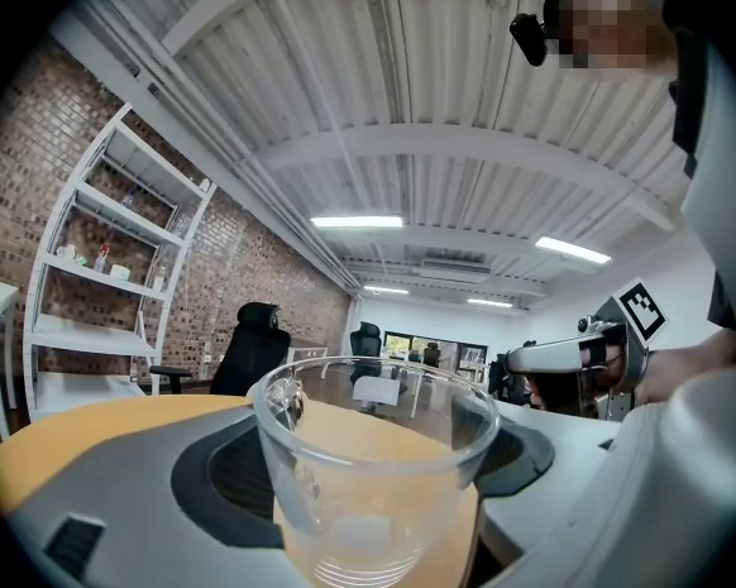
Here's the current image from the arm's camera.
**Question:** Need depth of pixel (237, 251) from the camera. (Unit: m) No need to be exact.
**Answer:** 2.16 m or so.

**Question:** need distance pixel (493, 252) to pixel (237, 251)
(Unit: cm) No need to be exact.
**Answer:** Best guess: 365 cm.

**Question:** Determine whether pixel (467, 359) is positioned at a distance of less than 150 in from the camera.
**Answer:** No

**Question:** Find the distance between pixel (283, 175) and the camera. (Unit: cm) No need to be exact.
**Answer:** Looks like 229 cm.

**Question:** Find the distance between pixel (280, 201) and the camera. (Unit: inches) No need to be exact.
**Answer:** 90 in or so.

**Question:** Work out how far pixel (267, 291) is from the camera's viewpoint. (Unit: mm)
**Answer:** Maybe 2787 mm.

